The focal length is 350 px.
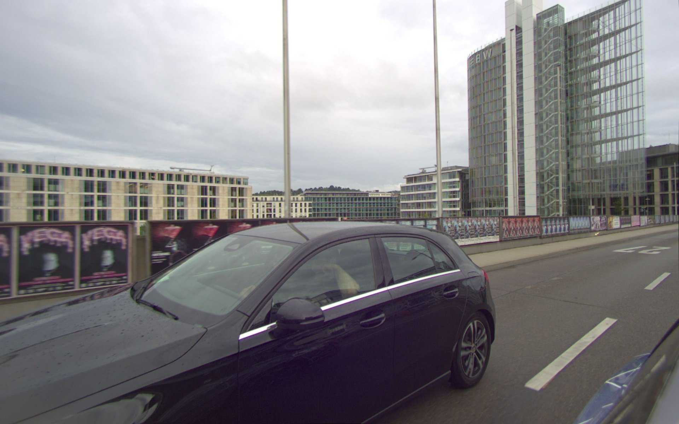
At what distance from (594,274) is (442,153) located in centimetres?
510

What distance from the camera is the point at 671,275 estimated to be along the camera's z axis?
321 inches

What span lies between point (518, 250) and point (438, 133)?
16.4 feet

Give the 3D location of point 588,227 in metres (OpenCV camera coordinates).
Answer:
(14.33, 1.07, 19.83)

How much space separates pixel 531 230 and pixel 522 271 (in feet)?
22.6

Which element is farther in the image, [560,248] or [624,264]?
[560,248]

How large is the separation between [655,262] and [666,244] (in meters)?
8.11

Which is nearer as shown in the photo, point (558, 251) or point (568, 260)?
point (568, 260)

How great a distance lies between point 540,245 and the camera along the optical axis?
46.0 ft

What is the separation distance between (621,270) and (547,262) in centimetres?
176

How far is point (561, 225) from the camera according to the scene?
16.9 meters

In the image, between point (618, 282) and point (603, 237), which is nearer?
point (618, 282)

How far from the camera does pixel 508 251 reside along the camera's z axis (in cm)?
1210

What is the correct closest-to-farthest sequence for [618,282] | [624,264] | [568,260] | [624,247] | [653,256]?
[618,282]
[624,264]
[568,260]
[653,256]
[624,247]

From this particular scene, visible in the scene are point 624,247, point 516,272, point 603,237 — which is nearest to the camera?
point 516,272

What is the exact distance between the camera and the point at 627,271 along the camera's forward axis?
8697 millimetres

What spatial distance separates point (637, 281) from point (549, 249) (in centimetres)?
535

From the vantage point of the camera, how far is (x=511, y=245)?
13.4 metres

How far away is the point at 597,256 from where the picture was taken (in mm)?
11993

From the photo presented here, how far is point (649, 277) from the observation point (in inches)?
318

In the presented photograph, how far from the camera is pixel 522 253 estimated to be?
11330mm

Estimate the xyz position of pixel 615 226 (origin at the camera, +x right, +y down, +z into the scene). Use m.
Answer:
(18.93, 1.22, 23.72)

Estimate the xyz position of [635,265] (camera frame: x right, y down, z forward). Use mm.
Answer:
(8405, 1543, 9818)
